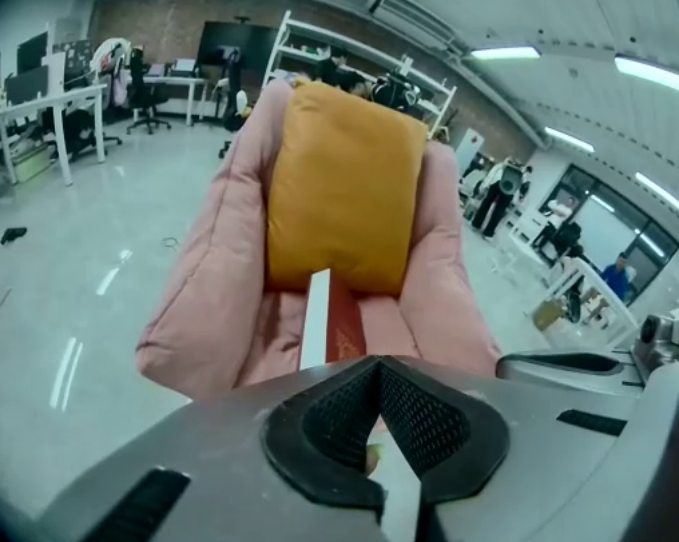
Check if the spot at (508,273) is closer to camera than the spot at (237,156).
Answer:
no
Measure the straight-line distance from the spot at (374,84) to the spot at (546,155). A rough figure will do.
Answer:
17 ft
Estimate the distance between the camera and the spot at (546,155). A rough figure will do.
Answer:
10 ft
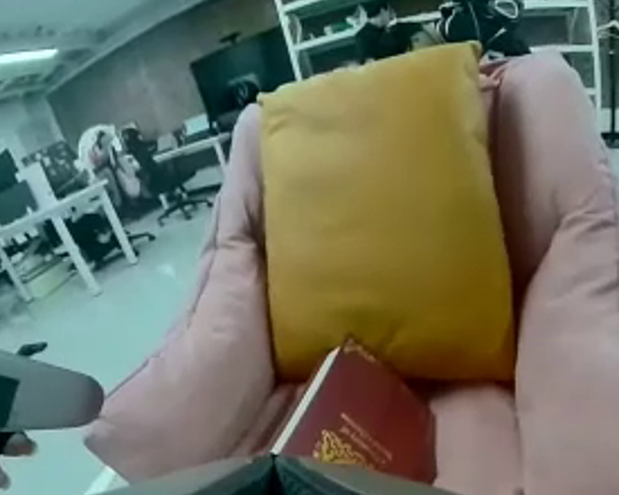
Check if the spot at (174,293) is closer to camera than the spot at (199,19).
Answer:
yes
Measure the straight-line distance from the spot at (174,293) to the spot at (109,64). A rough figure will do.
Answer:
14 ft
Estimate the distance between the camera and the spot at (28,219). A rough figure will do.
Answer:
7 ft
